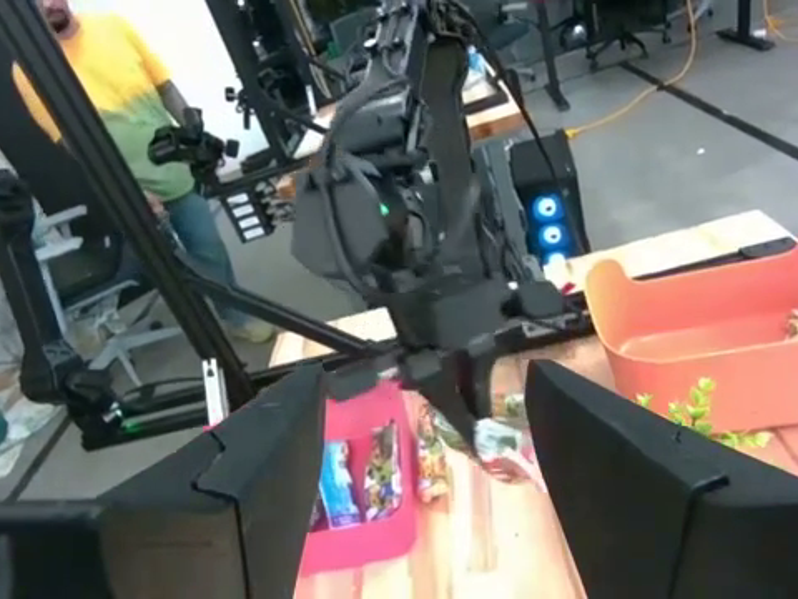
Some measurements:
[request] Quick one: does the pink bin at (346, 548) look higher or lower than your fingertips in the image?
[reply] lower
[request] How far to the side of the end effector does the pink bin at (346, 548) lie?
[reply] 1.9 inches to the left
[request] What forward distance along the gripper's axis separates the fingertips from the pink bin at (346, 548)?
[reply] 11.3 inches
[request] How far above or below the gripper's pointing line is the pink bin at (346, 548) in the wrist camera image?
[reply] 13.4 inches down
